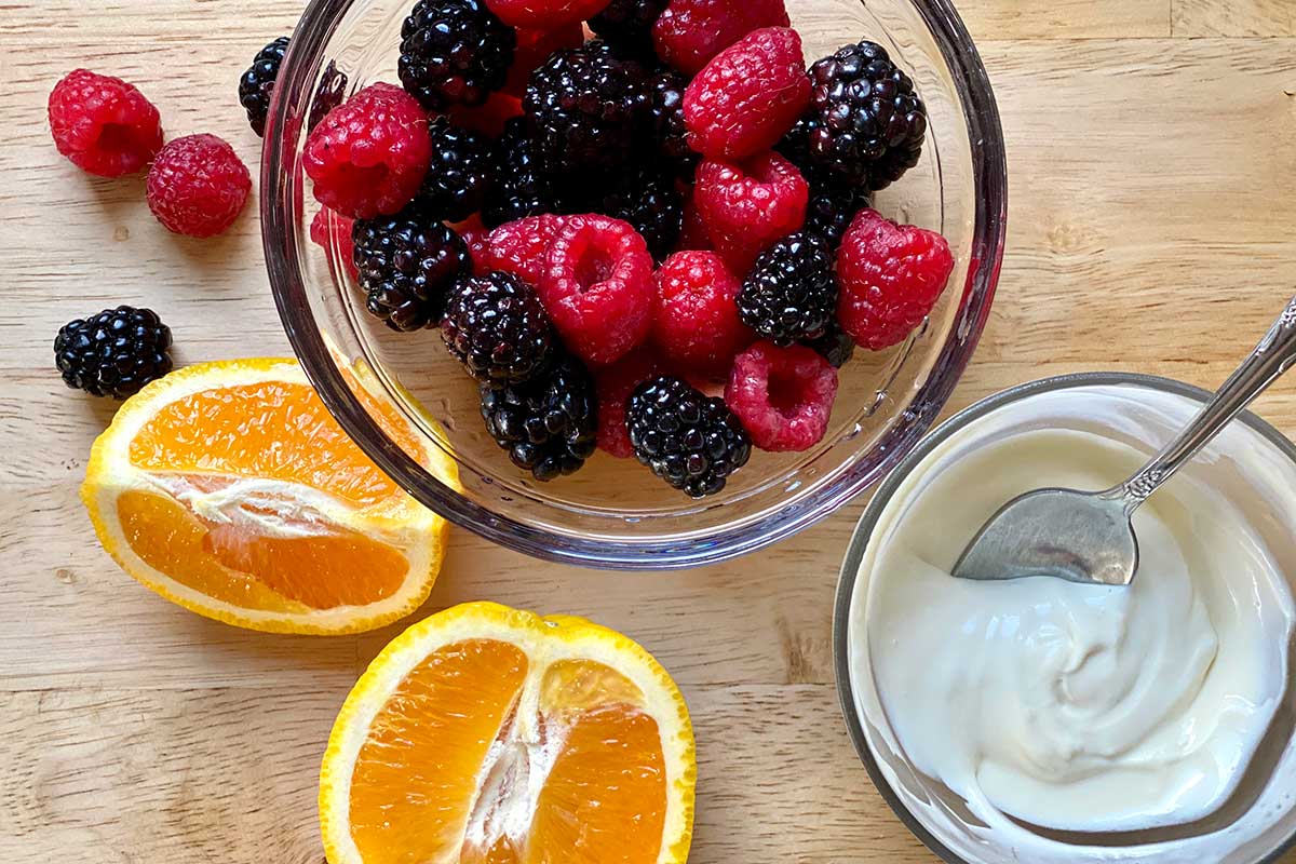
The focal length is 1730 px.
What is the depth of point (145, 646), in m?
0.36
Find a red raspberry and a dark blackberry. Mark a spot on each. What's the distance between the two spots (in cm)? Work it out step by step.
Red raspberry: at (598, 286), depth ≈ 29.9 cm
Dark blackberry: at (863, 117), depth ≈ 30.2 cm
Gap across the image ≈ 5.5 cm
Depth gap = 30.2 − 29.9 = 0.3 cm
Distance = √(gap across the image² + depth gap²) = √(5.5² + 0.3²) = 5.5 cm
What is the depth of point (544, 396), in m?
0.30
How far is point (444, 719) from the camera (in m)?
0.35
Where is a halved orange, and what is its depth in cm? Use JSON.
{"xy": [258, 504], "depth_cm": 35.2}
